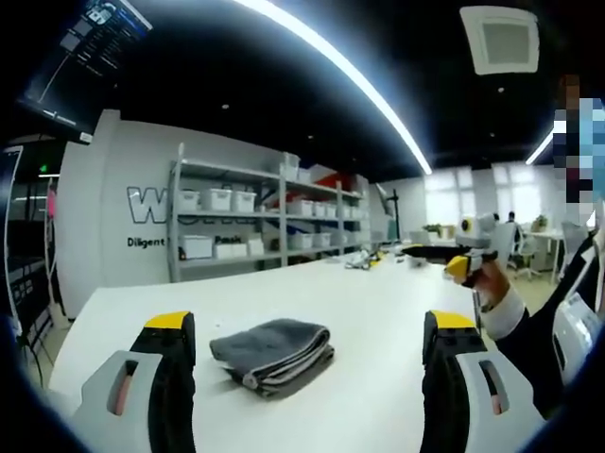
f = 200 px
### What's farther from the viewpoint: the spot at pixel (x=414, y=325) or the white table near (x=378, y=302)?
1) the spot at pixel (x=414, y=325) 2) the white table near (x=378, y=302)
2)

### At what distance from the camera does the folded grey towel near (x=274, y=352) appear?
1) 45.0 cm 2) 29.2 cm
2)

### How far is the white table near (x=378, y=302) away from the folded grey towel near (x=274, y=352)?
1) 47.1 cm 2) 27.8 cm
1)

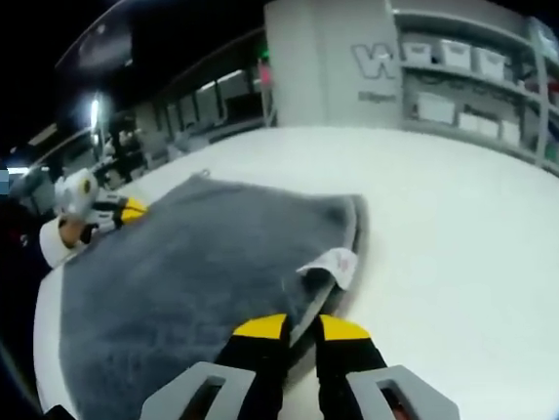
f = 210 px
### What's farther from the viewpoint: the small white label near (x=334, y=264) or the spot at pixel (x=294, y=212)?
1) the spot at pixel (x=294, y=212) 2) the small white label near (x=334, y=264)
1)

### At what distance from the camera does the towel near (x=195, y=272) appear?
1) 8.5 cm 2) 4.4 cm 3) 16.3 cm
3)

### How far is the towel near (x=195, y=272) away from the spot at pixel (x=355, y=270)?
1) 13.8 cm 2) 26.4 cm
1)

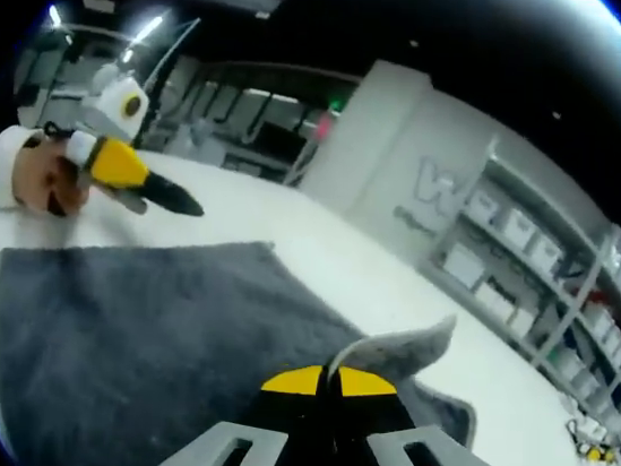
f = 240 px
### What's farther from the viewpoint: the spot at pixel (x=368, y=387) or the grey towel near (x=137, y=351)?
1) the grey towel near (x=137, y=351) 2) the spot at pixel (x=368, y=387)
1)

### At what distance from the camera does the spot at pixel (x=396, y=196) appear?
1) 474.9 cm 2) 252.6 cm 3) 134.4 cm 4) 71.5 cm
2)

### How far is the spot at pixel (x=396, y=196) away from the grey towel near (x=137, y=351)?
1) 268.6 cm 2) 155.5 cm 3) 463.9 cm
1)

